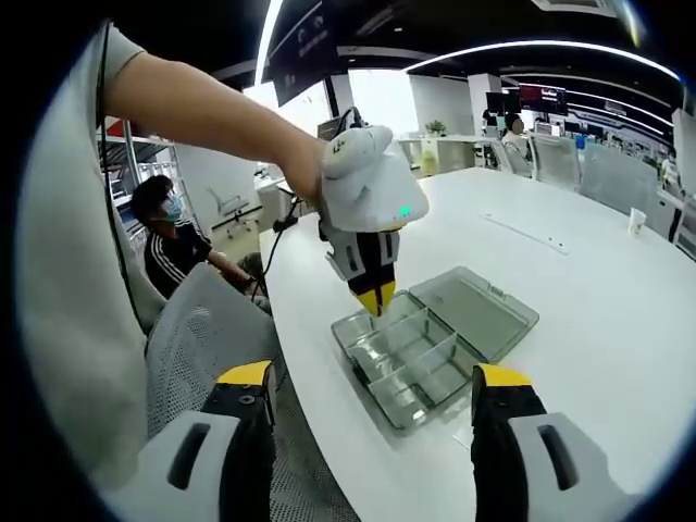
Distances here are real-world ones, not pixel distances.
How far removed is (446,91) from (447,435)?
6.508m

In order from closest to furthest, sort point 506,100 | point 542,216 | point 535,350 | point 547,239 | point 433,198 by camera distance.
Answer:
point 535,350 → point 547,239 → point 542,216 → point 433,198 → point 506,100

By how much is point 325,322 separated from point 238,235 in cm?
358.0

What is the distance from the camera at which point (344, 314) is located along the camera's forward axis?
1.197 feet

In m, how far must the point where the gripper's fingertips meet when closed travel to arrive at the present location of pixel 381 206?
0.096

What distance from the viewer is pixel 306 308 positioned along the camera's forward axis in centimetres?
39.5

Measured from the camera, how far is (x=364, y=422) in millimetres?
211

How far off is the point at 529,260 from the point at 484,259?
10.1 cm

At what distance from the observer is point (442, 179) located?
3.146ft

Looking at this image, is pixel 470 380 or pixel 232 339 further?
pixel 232 339

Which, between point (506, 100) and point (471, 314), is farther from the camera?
point (506, 100)

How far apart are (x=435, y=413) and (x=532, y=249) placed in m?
0.409

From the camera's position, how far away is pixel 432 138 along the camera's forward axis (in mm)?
3602

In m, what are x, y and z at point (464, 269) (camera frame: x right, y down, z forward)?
(0.166, 0.007, 0.359)

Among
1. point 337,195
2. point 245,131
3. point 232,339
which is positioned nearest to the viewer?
point 337,195

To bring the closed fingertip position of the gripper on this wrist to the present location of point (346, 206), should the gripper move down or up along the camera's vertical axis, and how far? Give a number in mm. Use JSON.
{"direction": "up", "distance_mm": 94}

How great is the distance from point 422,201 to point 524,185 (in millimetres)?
955

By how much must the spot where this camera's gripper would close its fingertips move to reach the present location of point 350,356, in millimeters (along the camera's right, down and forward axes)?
(-27, 46, 114)

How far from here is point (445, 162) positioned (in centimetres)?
376.6

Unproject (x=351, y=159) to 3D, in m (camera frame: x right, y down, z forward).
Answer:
(-0.008, -0.062, 0.124)

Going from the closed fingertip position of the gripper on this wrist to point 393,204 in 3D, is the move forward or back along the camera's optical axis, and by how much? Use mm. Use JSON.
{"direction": "forward", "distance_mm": 21}

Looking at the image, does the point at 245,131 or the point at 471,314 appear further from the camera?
the point at 471,314

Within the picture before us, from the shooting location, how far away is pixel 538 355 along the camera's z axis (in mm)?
221

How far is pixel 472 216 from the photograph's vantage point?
586 millimetres

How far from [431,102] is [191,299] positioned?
6.055 metres

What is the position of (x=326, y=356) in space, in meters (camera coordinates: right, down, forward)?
(-0.054, 0.128, 0.300)

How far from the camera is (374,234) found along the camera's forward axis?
0.759 ft
